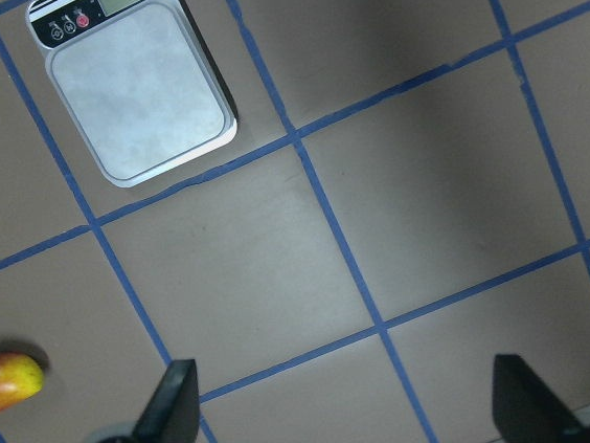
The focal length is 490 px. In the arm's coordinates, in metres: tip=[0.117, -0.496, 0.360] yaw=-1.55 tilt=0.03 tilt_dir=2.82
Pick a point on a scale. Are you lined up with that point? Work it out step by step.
Scale: pixel (135, 75)
Where the gripper would land: (321, 197)
Gap right in the image: about -0.180 m
Gap up in the image: about 0.129 m
Image right, in the arm's axes = (cos(yaw), sin(yaw)) = (cos(-1.55), sin(-1.55)) = (0.021, -1.000)
Image up, in the arm's axes = (-sin(yaw), cos(yaw)) = (1.000, 0.021)
Move = gap right * image right + gap up * image up = -0.180 * (0.021, -1.000) + 0.129 * (1.000, 0.021) = (0.125, 0.183) m
Target = tip + move = (0.117, -0.496) + (0.125, 0.183) = (0.242, -0.313) m
Length of the move = sqrt(0.125^2 + 0.183^2) = 0.222 m
Lined up (within 0.02 m)? 0.222 >= 0.02, so no
